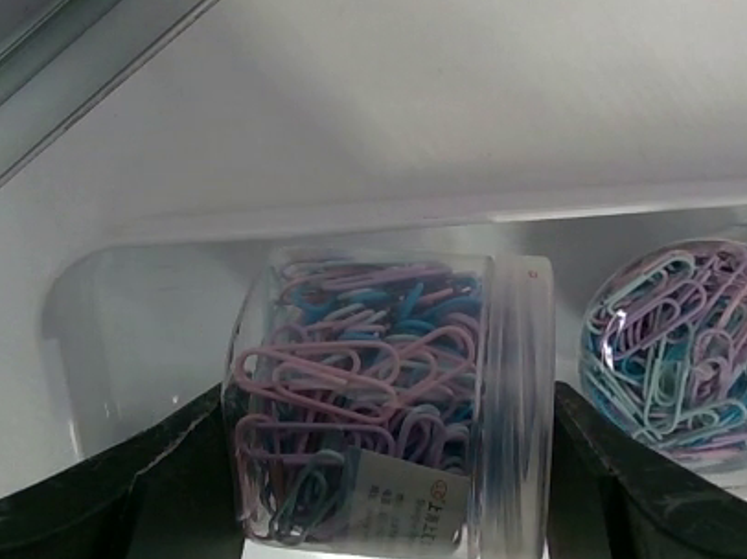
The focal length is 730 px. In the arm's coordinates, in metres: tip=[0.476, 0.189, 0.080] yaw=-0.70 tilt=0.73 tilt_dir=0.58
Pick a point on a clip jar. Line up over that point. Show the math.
Clip jar: pixel (383, 363)
Spot straight below the gripper: (398, 395)
Gap right in the image ~ -0.008 m
Gap up in the image ~ 0.014 m
Image right, in the arm's axes = (cos(yaw), sin(yaw)) = (cos(-0.70), sin(-0.70)) = (0.765, -0.644)
Image up, in the arm's axes = (-sin(yaw), cos(yaw)) = (0.644, 0.765)
Move = gap right * image right + gap up * image up = -0.008 * (0.765, -0.644) + 0.014 * (0.644, 0.765) = (0.003, 0.016) m
Goal = tip + move = (0.476, 0.189) + (0.003, 0.016) = (0.479, 0.205) m
Length of the move = sqrt(0.003**2 + 0.016**2) = 0.016 m
Lined up to begin with (within 0.02 m)? 0.016 < 0.02, so yes
